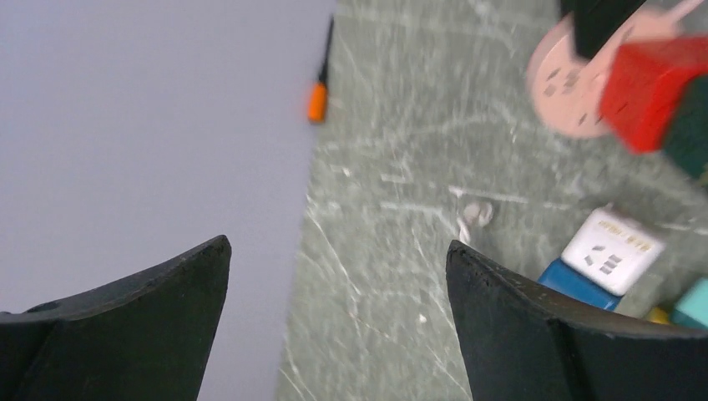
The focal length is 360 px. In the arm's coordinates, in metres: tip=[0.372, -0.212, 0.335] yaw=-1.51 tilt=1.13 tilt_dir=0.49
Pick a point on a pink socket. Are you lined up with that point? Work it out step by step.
Pink socket: pixel (566, 79)
Spot straight below the gripper: (543, 239)
Gap right in the picture ≈ 0.050 m
Gap up in the picture ≈ 0.126 m
Picture right, in the arm's axes = (cos(yaw), sin(yaw)) = (cos(-1.51), sin(-1.51)) = (0.061, -0.998)
Picture up, in the arm's axes = (-sin(yaw), cos(yaw)) = (0.998, 0.061)
Move = gap right * picture right + gap up * picture up = 0.050 * (0.061, -0.998) + 0.126 * (0.998, 0.061) = (0.129, -0.042) m
New position = tip + move = (0.372, -0.212) + (0.129, -0.042) = (0.501, -0.254) m
Distance to move = sqrt(0.129^2 + (-0.042)^2) = 0.136 m
Lined up (within 0.02 m)? 0.136 >= 0.02, so no
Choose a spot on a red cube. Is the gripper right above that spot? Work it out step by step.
Red cube: pixel (657, 64)
Spot straight below the gripper: (543, 239)
Gap right in the picture ≈ 0.104 m
Gap up in the picture ≈ 0.111 m
Picture right, in the arm's axes = (cos(yaw), sin(yaw)) = (cos(-1.51), sin(-1.51)) = (0.061, -0.998)
Picture up, in the arm's axes = (-sin(yaw), cos(yaw)) = (0.998, 0.061)
Move = gap right * picture right + gap up * picture up = 0.104 * (0.061, -0.998) + 0.111 * (0.998, 0.061) = (0.117, -0.097) m
New position = tip + move = (0.372, -0.212) + (0.117, -0.097) = (0.489, -0.309) m
Distance to move = sqrt(0.117^2 + (-0.097)^2) = 0.152 m
Lined up (within 0.02 m)? 0.152 >= 0.02, so no
